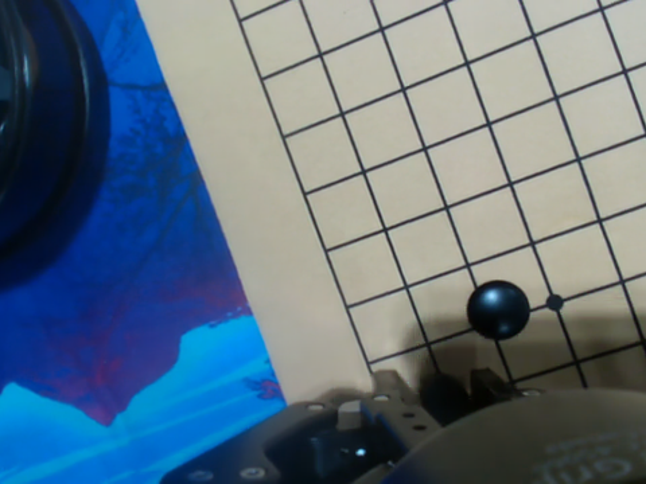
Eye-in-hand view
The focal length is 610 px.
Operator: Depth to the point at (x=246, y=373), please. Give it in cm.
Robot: ~23.6 cm
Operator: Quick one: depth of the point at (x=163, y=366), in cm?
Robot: ~24.0 cm
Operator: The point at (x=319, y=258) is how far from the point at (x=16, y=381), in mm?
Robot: ~134 mm
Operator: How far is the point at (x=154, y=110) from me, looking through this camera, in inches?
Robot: ~9.2 in
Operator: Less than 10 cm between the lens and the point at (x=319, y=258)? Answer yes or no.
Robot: no
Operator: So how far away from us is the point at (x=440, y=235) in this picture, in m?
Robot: ~0.221 m
